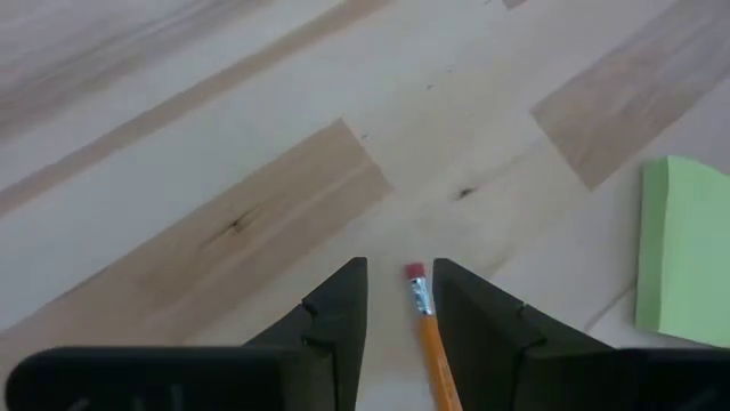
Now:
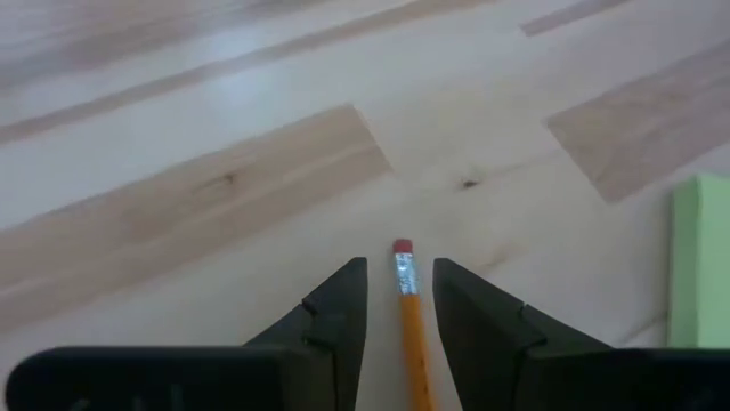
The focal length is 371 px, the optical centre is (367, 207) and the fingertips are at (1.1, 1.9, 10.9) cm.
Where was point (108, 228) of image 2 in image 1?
[129, 299]
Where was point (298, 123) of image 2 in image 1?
[291, 152]
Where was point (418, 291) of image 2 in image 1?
[433, 311]
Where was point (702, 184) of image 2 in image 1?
[668, 165]
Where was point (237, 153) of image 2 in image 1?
[237, 197]
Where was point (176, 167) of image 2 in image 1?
[177, 222]
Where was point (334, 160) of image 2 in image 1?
[336, 187]
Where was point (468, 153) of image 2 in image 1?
[461, 159]
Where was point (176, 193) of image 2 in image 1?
[185, 251]
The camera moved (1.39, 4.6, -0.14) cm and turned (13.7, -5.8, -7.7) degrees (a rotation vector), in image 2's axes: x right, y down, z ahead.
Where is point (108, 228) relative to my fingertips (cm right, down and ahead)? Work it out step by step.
Same point in image 1: (129, 299)
Lens distortion: small
With the camera's turn undone = (129, 299) rotated by (-13.7, 5.8, 7.7) degrees = (147, 359)
Shift in y = 359 - 228 = 131 px
Pixels from centre = 359 - 207 = 152 px
Depth = (focal length * move down - pixels from centre * move ahead) / shift = (371 * 4.6 - 152 * (-0.14)) / 131 = (1706.6 - (-21.28)) / 131 = 1727.88 / 131 = 13.2 cm
Right of the camera = (x - centre x) * depth / focal length = (108 - 367) * 13.2 / 371 = -9.2 cm
Down from the camera = (y - centre y) * depth / focal length = (228 - 207) * 13.2 / 371 = 0.7 cm
Offset = (right, down, depth) - fingertips = (-9.2, 0.7, 13.2) - (1.1, 1.9, 10.9) = (-10.3, -1.2, 2.3) cm
If I closed now, would that point be between the fingertips? no
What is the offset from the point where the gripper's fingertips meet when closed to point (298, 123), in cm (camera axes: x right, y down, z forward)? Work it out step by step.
Same point in image 1: (291, 152)
Lens distortion: small
With the camera's turn undone = (291, 152) rotated by (-13.7, 5.8, 7.7) degrees = (332, 234)
Shift in y = 234 - 123 = 111 px
Pixels from centre = 234 - 207 = 27 px
Depth = (focal length * move down - pixels from centre * move ahead) / shift = (371 * 4.6 - 27 * (-0.14)) / 111 = (1706.6 - (-3.78)) / 111 = 1710.38 / 111 = 15.4 cm
Right of the camera = (x - centre x) * depth / focal length = (298 - 367) * 15.4 / 371 = -2.9 cm
Down from the camera = (y - centre y) * depth / focal length = (123 - 207) * 15.4 / 371 = -3.5 cm
Offset = (right, down, depth) - fingertips = (-2.9, -3.5, 15.4) - (1.1, 1.9, 10.9) = (-4.0, -5.4, 4.5) cm
If I closed now, would that point be between the fingertips? no
